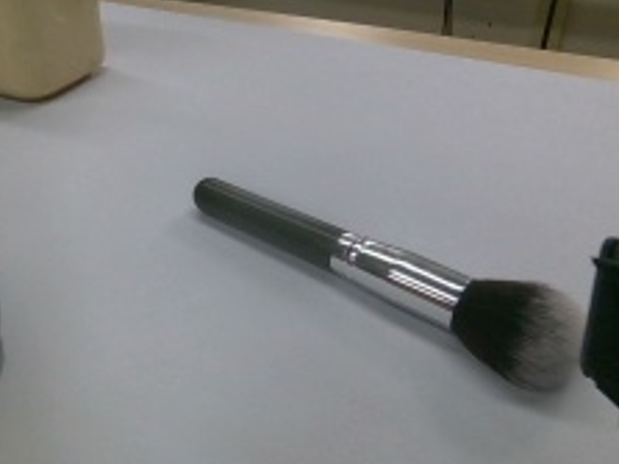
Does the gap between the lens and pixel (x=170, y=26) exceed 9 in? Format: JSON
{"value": true}
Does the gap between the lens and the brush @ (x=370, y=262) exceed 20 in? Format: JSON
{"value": false}
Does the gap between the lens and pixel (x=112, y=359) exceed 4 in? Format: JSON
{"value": true}
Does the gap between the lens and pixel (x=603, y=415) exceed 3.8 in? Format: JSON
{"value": true}
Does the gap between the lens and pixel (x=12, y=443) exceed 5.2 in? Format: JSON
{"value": true}
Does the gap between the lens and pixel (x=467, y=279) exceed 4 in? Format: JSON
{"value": true}
